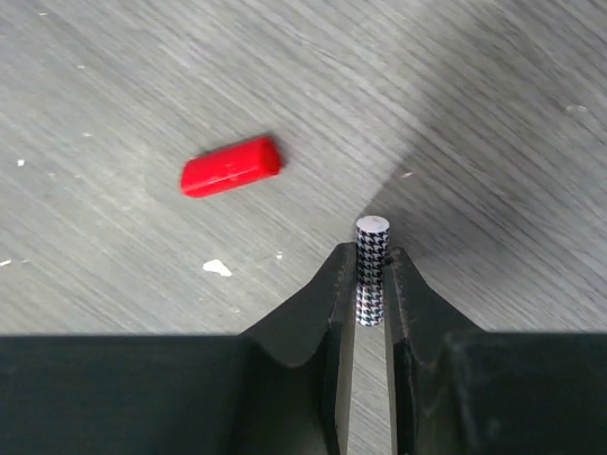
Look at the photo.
Operator: Before grasping the salmon pink pen cap seen at column 242, row 163, should you move the gripper right?
Robot: No
Operator: How far should the end effector advance along its axis to be level with the salmon pink pen cap seen at column 242, row 163? [centimeters]
Robot: 1.7 centimetres
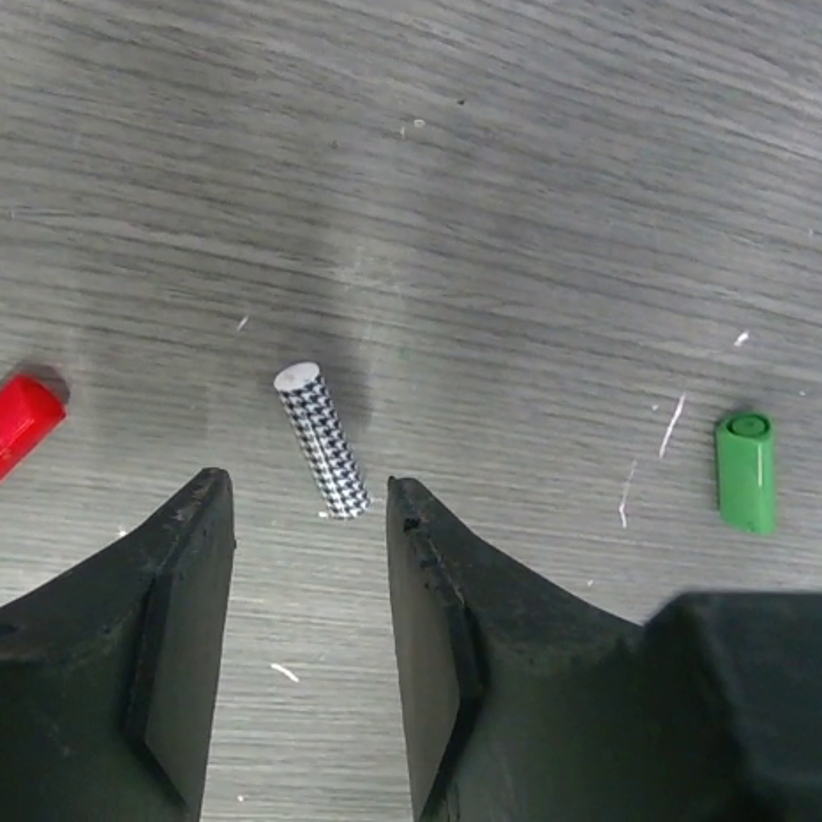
Operator: Before grasping the green cap seen at column 747, row 433, should you move the gripper right?
Robot: Yes
Operator: How far should the end effector advance along its axis to be level with the green cap seen at column 747, row 433? [centimeters]
Robot: 2.6 centimetres
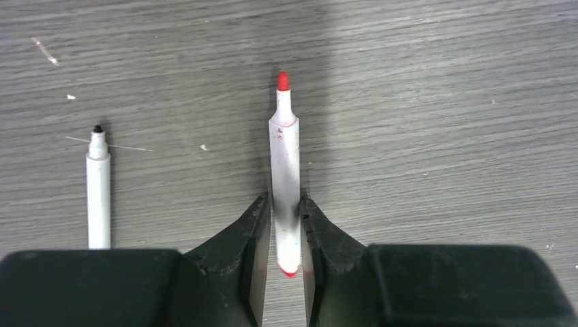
Operator: How far should the end effector advance along its axis to be level with the red-tipped white pen seen at column 283, row 122? [centimeters]
Robot: 0.8 centimetres
